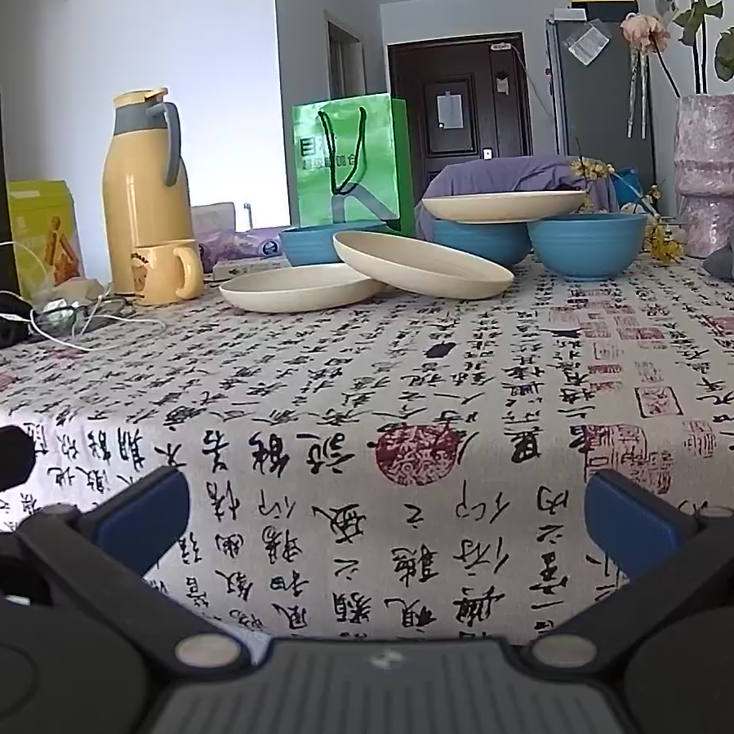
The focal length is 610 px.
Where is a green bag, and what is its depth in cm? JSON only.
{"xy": [349, 144], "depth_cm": 92.7}
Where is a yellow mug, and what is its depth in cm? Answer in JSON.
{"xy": [167, 273], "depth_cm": 74.2}
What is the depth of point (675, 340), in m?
0.411
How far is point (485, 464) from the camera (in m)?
0.277
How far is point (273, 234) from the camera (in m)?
1.037
